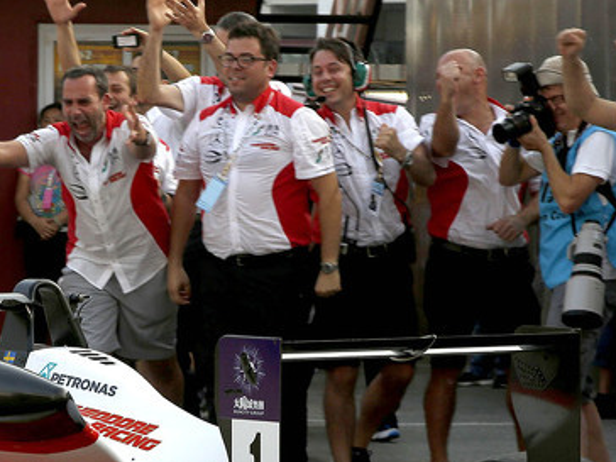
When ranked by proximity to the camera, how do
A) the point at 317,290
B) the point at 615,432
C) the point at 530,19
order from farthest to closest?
the point at 530,19, the point at 615,432, the point at 317,290

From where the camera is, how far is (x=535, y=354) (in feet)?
17.4

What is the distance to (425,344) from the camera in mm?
5110

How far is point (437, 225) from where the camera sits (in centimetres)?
931

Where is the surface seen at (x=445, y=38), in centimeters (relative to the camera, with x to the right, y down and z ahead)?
(128, -179, 1785)

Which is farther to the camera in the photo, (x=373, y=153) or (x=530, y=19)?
(x=530, y=19)

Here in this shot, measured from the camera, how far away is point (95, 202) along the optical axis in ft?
28.6

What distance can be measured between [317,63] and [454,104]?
0.68 m

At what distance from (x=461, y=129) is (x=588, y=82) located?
45.5 inches

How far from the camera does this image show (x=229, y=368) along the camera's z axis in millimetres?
4775

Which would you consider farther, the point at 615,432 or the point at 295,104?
the point at 615,432

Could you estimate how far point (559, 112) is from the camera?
8.99 m

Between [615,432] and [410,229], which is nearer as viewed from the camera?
[410,229]

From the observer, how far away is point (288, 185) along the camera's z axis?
8.56m

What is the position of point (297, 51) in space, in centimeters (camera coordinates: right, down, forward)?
(-10, -156, 1662)

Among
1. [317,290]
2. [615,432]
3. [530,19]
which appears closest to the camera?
[317,290]

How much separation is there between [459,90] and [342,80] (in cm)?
65

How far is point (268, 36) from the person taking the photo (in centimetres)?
861

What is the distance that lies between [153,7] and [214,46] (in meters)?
0.39

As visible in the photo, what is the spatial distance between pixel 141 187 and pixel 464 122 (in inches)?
67.9

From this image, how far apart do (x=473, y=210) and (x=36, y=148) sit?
2.13 m

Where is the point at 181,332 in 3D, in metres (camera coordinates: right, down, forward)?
(-0.75, 0.60, 11.29)

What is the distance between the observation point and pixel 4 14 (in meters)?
15.5
